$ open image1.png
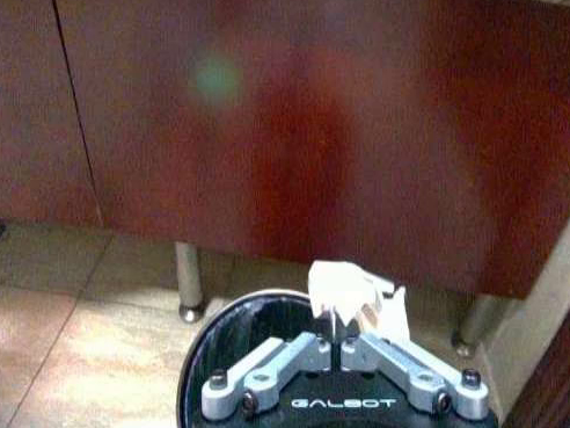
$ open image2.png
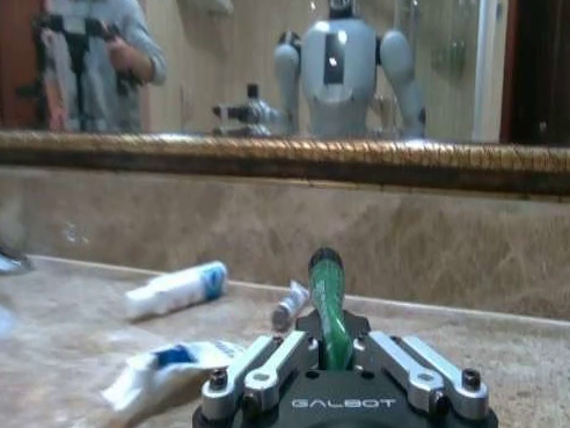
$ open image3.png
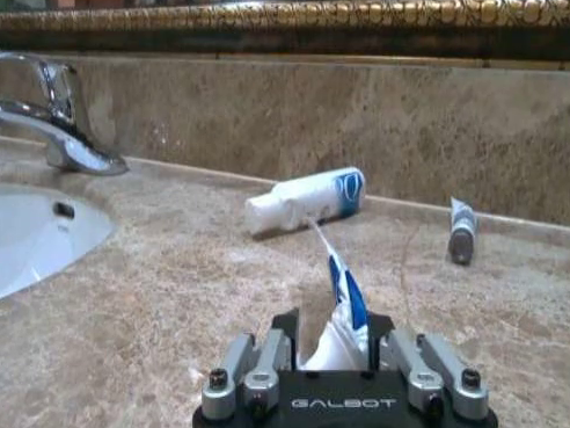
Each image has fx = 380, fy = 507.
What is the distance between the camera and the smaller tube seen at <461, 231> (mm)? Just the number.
323
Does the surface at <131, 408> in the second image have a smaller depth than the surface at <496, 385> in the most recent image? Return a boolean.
False
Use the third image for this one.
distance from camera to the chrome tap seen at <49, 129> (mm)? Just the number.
546
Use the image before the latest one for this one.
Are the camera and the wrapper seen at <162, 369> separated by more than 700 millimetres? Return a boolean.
False
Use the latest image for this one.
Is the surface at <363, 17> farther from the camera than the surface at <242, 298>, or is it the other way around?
surface at <363, 17>
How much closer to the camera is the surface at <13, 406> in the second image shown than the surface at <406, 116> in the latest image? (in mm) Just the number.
76
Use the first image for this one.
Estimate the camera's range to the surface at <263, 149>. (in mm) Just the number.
533
